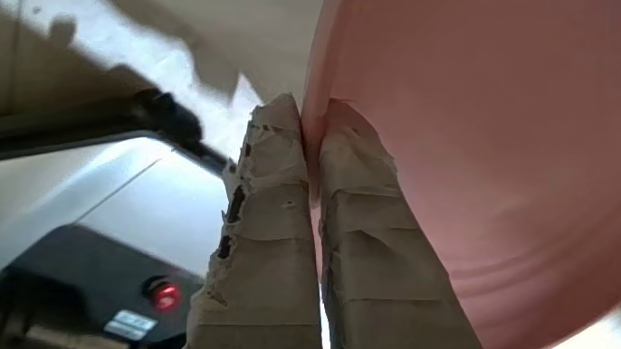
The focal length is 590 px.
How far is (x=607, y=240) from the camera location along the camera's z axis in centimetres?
21.3

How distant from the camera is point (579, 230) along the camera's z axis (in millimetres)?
213

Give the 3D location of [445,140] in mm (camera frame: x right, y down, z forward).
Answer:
(40, -10, 182)

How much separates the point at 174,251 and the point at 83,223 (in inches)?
3.68

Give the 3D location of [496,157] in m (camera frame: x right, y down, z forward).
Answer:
(0.059, -0.006, 0.195)

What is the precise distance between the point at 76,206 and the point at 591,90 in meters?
0.37

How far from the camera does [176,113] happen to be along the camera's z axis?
2.029 ft

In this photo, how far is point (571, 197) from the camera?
21.2 centimetres

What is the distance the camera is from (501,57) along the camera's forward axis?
17.6 cm

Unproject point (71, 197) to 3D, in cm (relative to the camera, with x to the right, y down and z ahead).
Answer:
(-18.5, 1.8, 43.7)

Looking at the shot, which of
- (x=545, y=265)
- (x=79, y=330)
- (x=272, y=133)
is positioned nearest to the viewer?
(x=272, y=133)

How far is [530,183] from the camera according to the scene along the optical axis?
0.674 ft

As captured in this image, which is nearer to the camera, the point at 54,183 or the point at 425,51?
the point at 425,51

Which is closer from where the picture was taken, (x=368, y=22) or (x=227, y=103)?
(x=368, y=22)

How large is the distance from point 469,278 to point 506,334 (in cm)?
2.2

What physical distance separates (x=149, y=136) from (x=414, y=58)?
1.078 feet

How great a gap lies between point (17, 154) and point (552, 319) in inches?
14.40

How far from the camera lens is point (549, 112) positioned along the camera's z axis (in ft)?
0.64

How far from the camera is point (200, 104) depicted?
76.6cm

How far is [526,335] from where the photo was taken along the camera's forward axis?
0.20 m

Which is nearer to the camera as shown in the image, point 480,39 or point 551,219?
point 480,39

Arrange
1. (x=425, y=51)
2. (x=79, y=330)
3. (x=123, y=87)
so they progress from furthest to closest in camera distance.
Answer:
(x=123, y=87)
(x=79, y=330)
(x=425, y=51)
